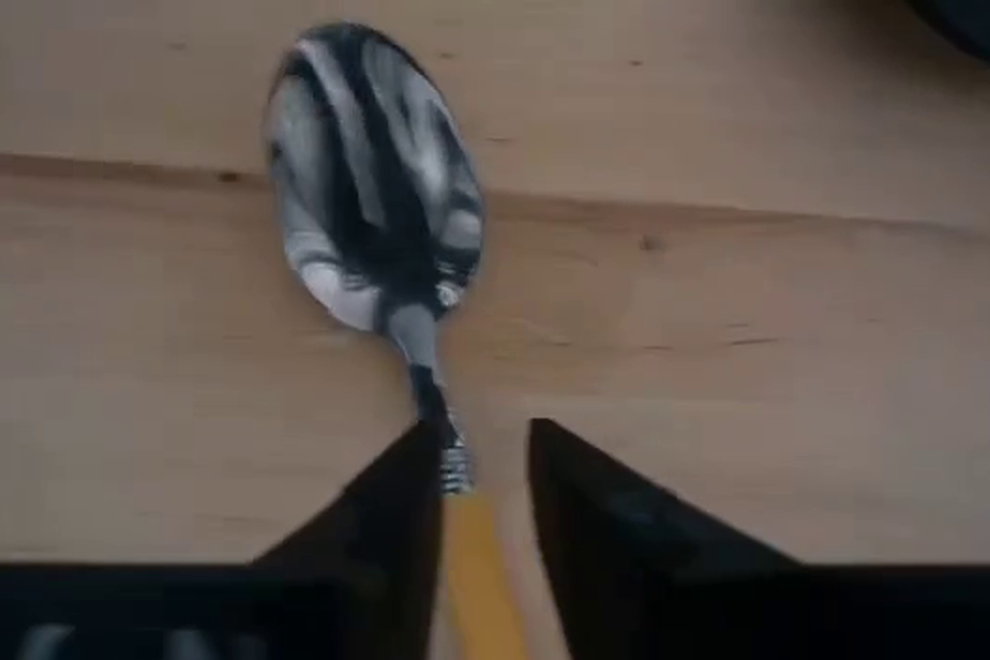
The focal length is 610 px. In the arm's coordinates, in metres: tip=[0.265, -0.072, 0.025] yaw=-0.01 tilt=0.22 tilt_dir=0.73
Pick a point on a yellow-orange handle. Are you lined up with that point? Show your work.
Yellow-orange handle: pixel (473, 574)
Going straight down, the gripper lands at: (447, 383)
Error right in the image: about 0.007 m
Error up in the image: about -0.054 m
Image right, in the arm's axes = (cos(yaw), sin(yaw)) = (cos(-0.01), sin(-0.01)) = (1.000, -0.010)
Image up, in the arm's axes = (-sin(yaw), cos(yaw)) = (0.010, 1.000)
Move = error right * image right + error up * image up = 0.007 * (1.000, -0.010) + (-0.054) * (0.010, 1.000) = (0.006, -0.054) m
Target = tip + move = (0.265, -0.072) + (0.006, -0.054) = (0.271, -0.126) m
Distance to move = sqrt(0.006^2 + (-0.054)^2) = 0.054 m
Lined up (within 0.02 m)? 0.054 >= 0.02, so no
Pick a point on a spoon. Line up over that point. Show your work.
Spoon: pixel (377, 179)
Going straight down, the gripper lands at: (447, 383)
Error right in the image: about -0.017 m
Error up in the image: about 0.049 m
Image right, in the arm's axes = (cos(yaw), sin(yaw)) = (cos(-0.01), sin(-0.01)) = (1.000, -0.010)
Image up, in the arm's axes = (-sin(yaw), cos(yaw)) = (0.010, 1.000)
Move = error right * image right + error up * image up = -0.017 * (1.000, -0.010) + 0.049 * (0.010, 1.000) = (-0.017, 0.049) m
Target = tip + move = (0.265, -0.072) + (-0.017, 0.049) = (0.248, -0.023) m
Distance to move = sqrt((-0.017)^2 + 0.049^2) = 0.052 m
Lined up before the move (within 0.02 m)? 0.052 >= 0.02, so no
